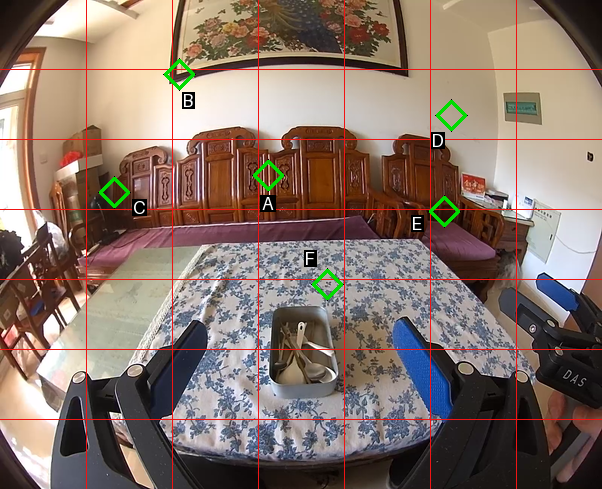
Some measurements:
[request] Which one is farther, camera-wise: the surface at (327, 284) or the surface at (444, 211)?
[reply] The surface at (444, 211).
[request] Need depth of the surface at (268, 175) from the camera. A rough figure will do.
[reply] 1.5 m.
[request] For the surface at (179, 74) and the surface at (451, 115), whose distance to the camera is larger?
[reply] The surface at (451, 115).
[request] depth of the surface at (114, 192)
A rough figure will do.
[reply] 1.5 m.
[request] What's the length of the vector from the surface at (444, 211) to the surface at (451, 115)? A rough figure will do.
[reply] 0.8 m.
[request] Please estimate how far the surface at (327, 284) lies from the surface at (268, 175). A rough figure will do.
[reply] 1.1 m.
